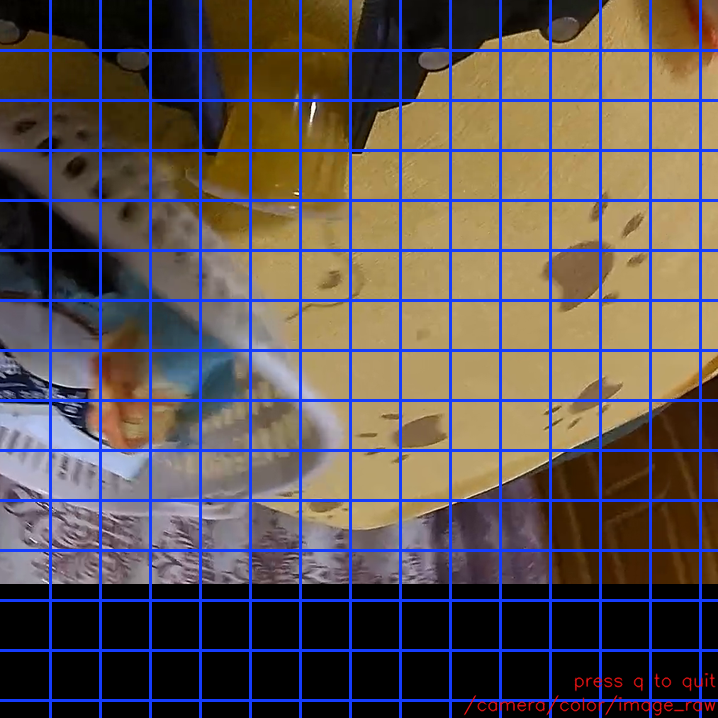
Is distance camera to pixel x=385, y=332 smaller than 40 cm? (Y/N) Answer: Y
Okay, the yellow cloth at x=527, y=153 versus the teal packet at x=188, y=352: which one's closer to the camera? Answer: The teal packet, by the look of it.
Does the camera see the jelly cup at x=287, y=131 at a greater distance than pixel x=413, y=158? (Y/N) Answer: N
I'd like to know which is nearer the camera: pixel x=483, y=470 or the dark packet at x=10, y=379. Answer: The dark packet at x=10, y=379 is closer to the camera.
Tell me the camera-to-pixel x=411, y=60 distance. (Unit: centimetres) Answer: I'd say 7.9 cm.
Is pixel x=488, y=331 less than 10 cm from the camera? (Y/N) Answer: N
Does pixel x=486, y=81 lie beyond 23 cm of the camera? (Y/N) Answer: N
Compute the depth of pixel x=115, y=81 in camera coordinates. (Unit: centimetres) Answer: Estimated at 10.3 cm.
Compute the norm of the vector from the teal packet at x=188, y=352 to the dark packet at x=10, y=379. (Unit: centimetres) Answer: It comes to 5.1 cm.
